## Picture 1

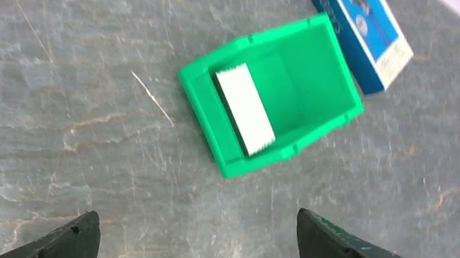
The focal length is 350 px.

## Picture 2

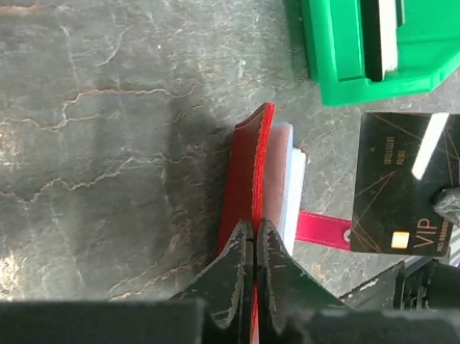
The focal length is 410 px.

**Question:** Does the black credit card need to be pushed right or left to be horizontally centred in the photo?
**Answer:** left

